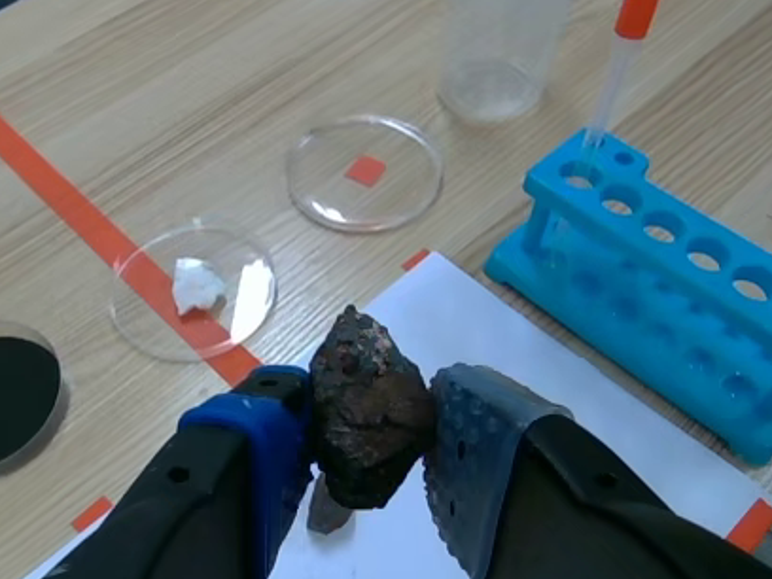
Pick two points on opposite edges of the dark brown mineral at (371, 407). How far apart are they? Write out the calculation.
True size ≈ 2.3 cm
Edges: (315, 409), (435, 405)
Size in pixels = √((435 - 315)² + (409 - 405)²) = 120 px
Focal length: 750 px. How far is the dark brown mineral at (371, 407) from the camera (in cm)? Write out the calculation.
Distance from the camera = focal length × true size / size in pixels = 750 × 2.3 / 120 = 14.4 cm
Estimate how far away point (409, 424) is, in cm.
14.3
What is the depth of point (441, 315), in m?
0.386
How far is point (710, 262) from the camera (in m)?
0.354
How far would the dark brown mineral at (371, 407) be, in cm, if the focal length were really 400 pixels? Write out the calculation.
Distance from the camera = focal length × true size / size in pixels = 400 × 2.3 / 120 = 7.7 cm
